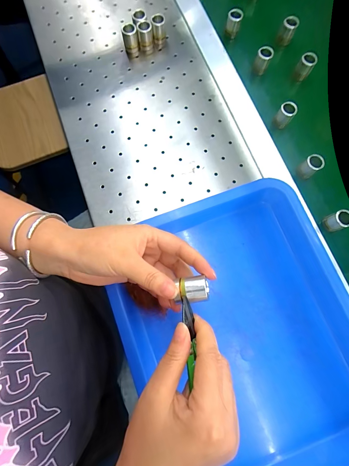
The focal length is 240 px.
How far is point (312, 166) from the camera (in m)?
0.32
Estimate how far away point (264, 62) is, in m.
0.36
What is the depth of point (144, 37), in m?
0.37
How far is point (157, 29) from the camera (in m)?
0.37
